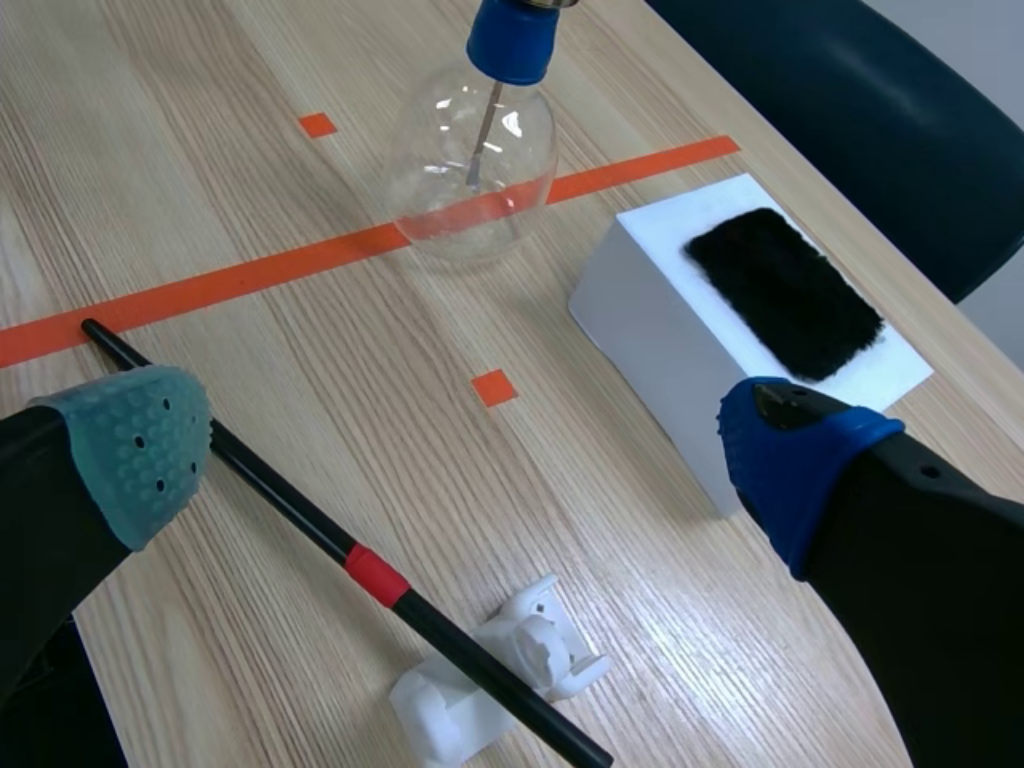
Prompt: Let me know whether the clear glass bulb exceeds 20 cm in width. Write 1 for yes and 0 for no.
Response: 0

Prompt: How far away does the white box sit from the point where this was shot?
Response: 33.4 cm

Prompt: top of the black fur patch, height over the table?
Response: 8.6 cm

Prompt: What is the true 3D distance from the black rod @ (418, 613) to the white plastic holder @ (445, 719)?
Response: 4.0 cm

